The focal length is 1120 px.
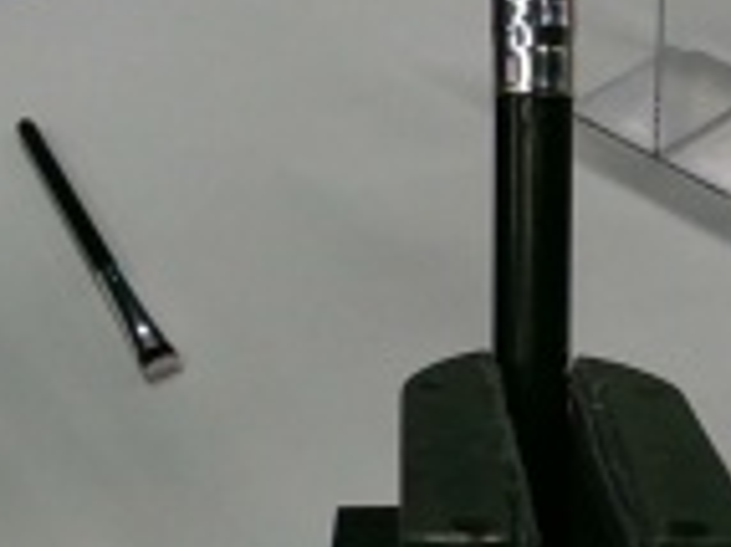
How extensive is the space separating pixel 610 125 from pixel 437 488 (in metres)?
0.29

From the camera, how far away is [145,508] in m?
0.27

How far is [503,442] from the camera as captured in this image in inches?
3.17

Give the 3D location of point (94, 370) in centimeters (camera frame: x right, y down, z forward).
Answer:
(-7.3, 2.7, 30.6)

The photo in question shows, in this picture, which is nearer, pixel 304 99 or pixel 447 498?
pixel 447 498

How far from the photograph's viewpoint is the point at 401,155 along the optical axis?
1.196ft

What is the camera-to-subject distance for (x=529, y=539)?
73 mm

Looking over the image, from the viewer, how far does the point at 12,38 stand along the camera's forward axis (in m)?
0.47

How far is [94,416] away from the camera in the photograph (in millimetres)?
292

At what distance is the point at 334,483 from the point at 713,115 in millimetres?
150

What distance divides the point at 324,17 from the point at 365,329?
18.2cm

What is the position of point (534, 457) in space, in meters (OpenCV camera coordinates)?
(0.014, 0.015, 0.088)

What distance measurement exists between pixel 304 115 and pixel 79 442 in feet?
0.50

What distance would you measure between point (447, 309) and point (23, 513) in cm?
12.1

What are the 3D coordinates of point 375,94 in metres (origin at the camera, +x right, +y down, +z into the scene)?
(0.004, -0.061, 0.396)

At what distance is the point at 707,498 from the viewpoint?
0.07 m

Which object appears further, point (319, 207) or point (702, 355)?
point (319, 207)

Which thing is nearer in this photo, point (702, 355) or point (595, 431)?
point (595, 431)

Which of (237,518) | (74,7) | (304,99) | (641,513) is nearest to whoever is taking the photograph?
(641,513)

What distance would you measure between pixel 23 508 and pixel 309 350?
0.271 ft

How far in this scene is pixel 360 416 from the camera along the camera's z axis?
27.9 cm

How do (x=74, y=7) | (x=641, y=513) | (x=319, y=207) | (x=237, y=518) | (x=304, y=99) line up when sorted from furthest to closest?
(x=74, y=7)
(x=304, y=99)
(x=319, y=207)
(x=237, y=518)
(x=641, y=513)

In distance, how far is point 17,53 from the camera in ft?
1.50
